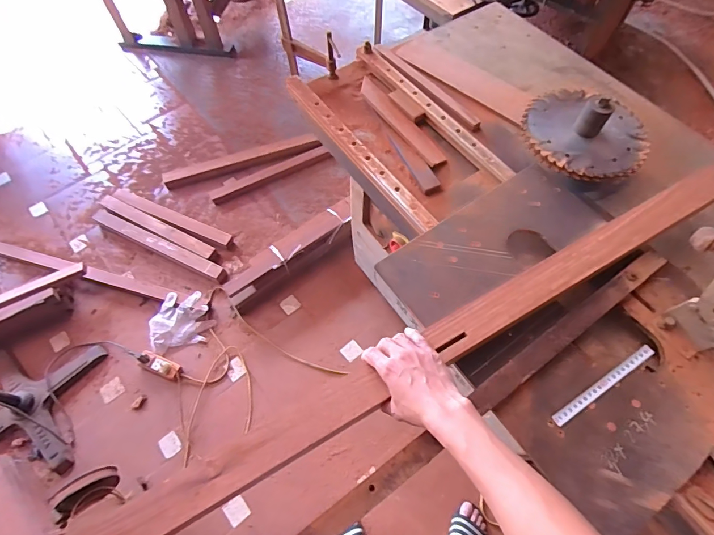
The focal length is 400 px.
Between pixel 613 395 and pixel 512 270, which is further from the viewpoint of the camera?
pixel 512 270

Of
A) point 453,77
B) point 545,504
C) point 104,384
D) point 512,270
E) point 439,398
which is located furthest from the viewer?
point 104,384

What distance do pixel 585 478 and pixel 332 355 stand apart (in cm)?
100.8

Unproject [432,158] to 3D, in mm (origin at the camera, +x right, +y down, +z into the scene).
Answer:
(161, -230, 844)

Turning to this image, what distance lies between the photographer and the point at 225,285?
4.953 ft

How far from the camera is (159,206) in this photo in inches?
70.74

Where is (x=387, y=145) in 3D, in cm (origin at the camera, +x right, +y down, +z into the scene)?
(6.7, -27.0, 88.1)

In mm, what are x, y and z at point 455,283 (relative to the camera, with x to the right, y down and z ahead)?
(167, 27, 673)

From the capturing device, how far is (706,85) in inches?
80.81

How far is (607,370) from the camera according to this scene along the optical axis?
1.963 feet

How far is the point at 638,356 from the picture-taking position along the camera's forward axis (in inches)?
23.64

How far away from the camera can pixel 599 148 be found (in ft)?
2.496

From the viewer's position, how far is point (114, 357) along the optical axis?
55.49 inches

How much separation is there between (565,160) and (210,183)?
5.126ft

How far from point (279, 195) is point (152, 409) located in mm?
1007

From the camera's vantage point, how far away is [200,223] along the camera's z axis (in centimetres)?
170.0

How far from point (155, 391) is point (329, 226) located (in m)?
0.853

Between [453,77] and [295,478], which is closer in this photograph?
[453,77]

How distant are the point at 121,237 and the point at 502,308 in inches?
64.17

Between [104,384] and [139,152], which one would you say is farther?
[139,152]

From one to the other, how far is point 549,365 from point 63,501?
3.922ft

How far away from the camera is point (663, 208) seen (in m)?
0.658

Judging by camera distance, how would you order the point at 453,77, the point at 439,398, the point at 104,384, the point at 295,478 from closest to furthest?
the point at 439,398 → the point at 453,77 → the point at 295,478 → the point at 104,384
